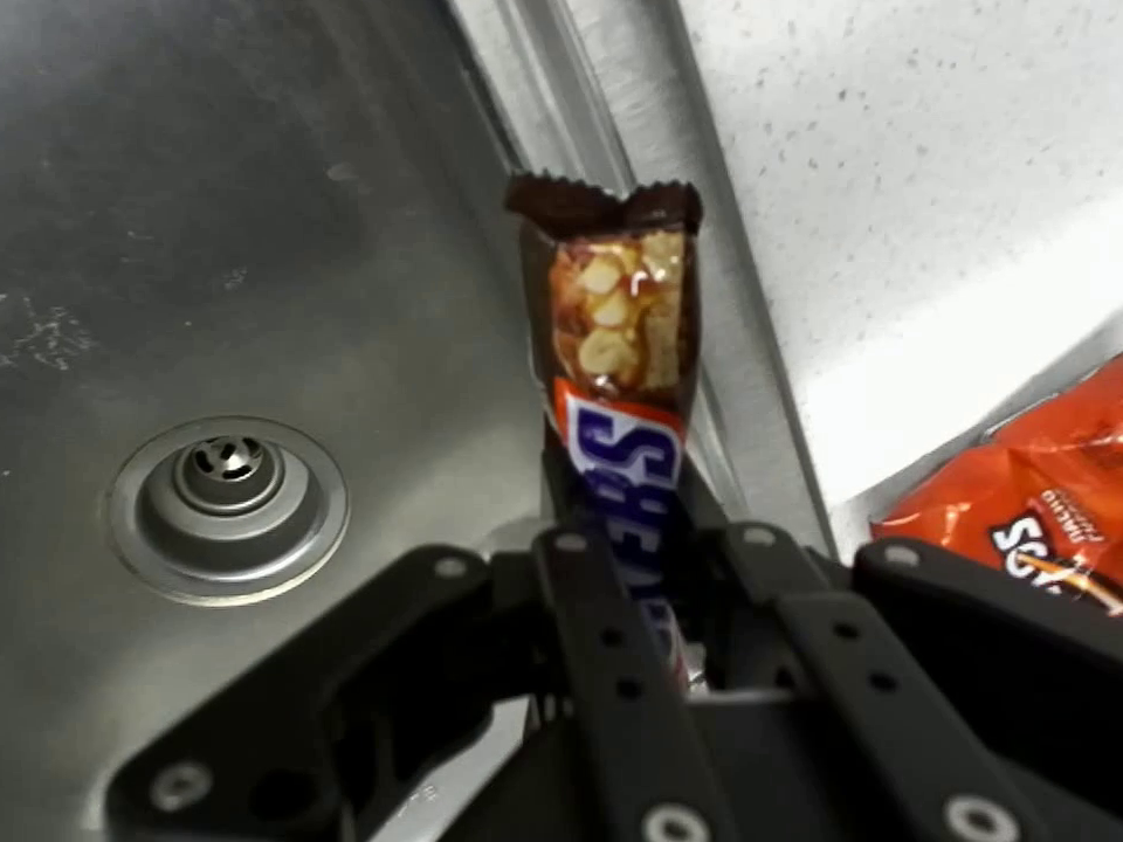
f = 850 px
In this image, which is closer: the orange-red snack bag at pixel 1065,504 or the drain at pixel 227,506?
the orange-red snack bag
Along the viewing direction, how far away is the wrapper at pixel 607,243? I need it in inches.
approx. 5.2 inches
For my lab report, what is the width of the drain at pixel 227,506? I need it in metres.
approx. 0.114 metres
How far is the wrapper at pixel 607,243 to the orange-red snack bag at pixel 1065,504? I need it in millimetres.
approx. 286 millimetres
